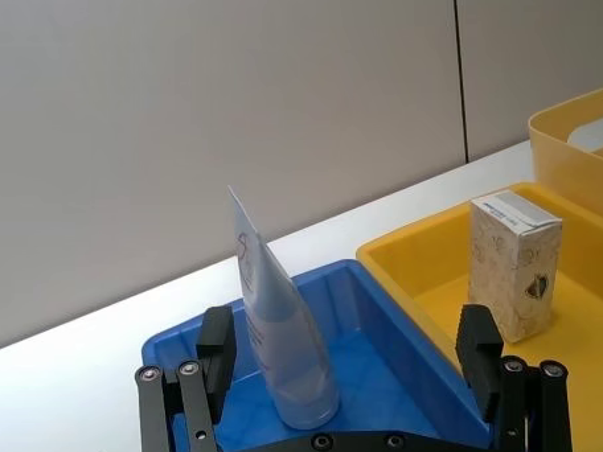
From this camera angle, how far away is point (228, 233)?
0.564m

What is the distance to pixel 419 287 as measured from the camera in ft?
1.464

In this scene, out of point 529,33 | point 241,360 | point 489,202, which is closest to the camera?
point 489,202

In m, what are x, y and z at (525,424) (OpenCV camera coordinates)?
(0.060, 0.053, 0.133)

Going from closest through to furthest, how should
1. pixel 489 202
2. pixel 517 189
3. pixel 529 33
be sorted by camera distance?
pixel 489 202
pixel 517 189
pixel 529 33

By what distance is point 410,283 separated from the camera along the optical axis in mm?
440

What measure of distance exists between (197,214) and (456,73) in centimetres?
32.8

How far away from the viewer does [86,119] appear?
0.455 meters

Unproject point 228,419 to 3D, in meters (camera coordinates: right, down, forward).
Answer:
(-0.055, 0.144, 0.382)

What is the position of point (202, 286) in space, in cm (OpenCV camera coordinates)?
(-9.9, 6.1, 52.7)

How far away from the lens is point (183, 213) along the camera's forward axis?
53.2 centimetres

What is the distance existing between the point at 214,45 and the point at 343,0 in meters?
0.128

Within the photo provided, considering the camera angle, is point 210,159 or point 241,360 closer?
point 241,360

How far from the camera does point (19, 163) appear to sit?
0.448 metres

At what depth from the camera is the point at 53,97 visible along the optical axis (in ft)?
1.436

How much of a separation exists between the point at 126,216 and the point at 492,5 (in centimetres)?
44.1

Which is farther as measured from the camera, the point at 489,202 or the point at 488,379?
the point at 489,202

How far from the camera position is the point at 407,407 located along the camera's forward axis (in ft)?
1.110

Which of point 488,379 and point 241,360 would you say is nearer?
point 488,379

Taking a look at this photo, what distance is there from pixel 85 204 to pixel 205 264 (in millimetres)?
139

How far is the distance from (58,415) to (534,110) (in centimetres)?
64.4

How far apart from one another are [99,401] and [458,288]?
31.5 cm

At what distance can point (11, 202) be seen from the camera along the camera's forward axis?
460mm
